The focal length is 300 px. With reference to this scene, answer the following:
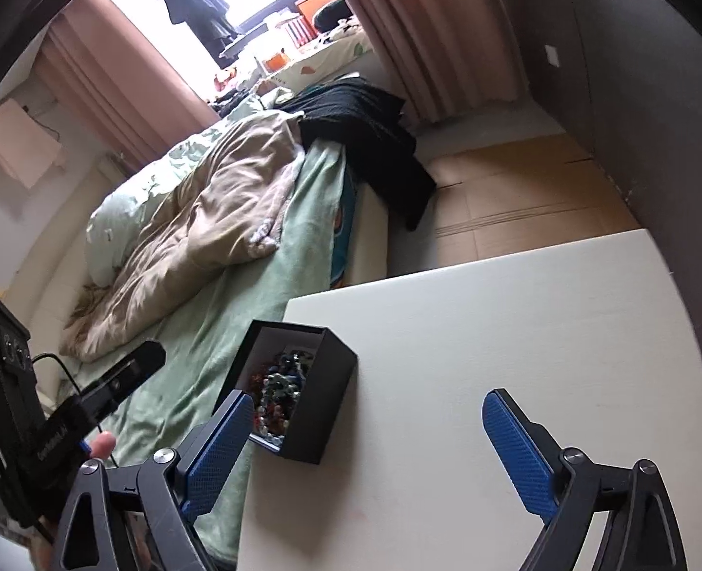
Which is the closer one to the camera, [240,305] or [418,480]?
[418,480]

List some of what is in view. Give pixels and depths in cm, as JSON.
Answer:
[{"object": "box", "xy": [322, 389], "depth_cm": 24.1}, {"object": "table", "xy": [532, 341], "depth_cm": 20.8}]

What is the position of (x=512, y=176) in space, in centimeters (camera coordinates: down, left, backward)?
(-40.7, -57.8, -92.9)

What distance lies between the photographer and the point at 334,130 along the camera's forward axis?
2.344 ft

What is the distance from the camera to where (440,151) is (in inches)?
48.71

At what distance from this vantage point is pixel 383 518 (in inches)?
7.15

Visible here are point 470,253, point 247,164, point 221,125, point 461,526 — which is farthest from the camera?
point 221,125

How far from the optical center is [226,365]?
37.6 centimetres

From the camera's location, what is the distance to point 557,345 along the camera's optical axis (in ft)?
0.639

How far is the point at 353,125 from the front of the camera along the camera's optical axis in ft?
2.409

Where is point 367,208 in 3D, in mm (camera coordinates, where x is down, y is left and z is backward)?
(-209, -43, -792)

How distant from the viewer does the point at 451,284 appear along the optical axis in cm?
28.1

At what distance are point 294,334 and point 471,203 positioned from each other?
87.8 cm

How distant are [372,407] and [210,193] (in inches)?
23.96

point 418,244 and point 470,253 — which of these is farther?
point 418,244

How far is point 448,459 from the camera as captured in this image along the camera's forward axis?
0.189 meters

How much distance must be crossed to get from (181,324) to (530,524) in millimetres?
606

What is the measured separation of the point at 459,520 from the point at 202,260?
0.521m
